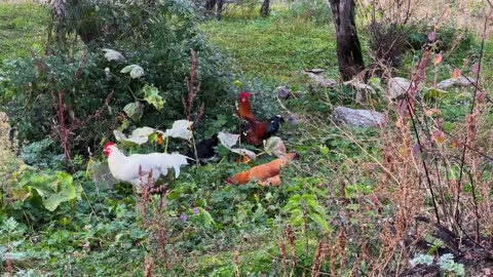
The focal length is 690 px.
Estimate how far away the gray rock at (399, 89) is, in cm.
587.5
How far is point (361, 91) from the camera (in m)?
6.764
